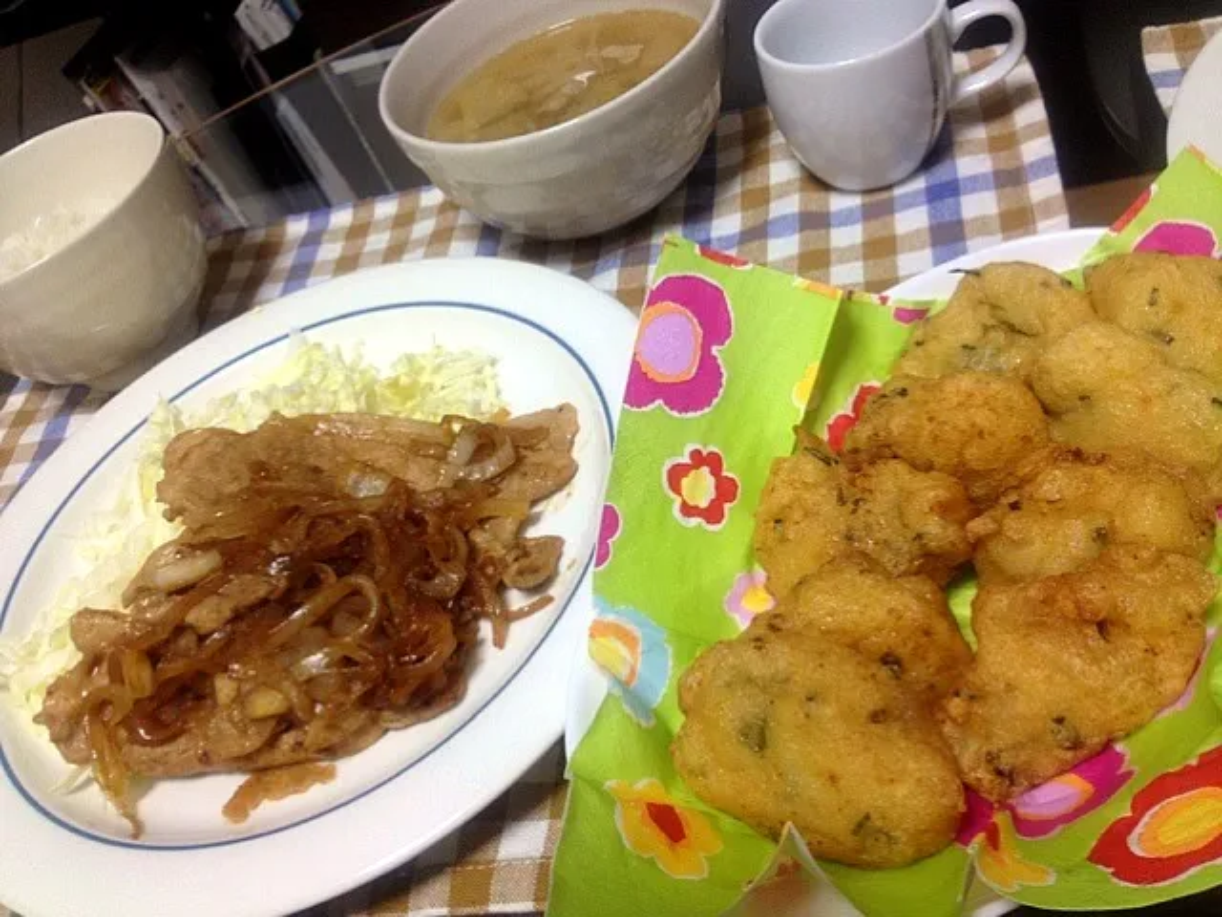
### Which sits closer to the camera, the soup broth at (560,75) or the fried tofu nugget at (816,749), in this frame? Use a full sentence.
Between the fried tofu nugget at (816,749) and the soup broth at (560,75), the nearer to the camera turns out to be the fried tofu nugget.

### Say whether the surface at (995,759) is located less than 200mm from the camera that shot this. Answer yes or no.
No.

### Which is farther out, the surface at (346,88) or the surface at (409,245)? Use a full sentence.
As for the surface at (346,88) and the surface at (409,245), the farther away is the surface at (346,88).

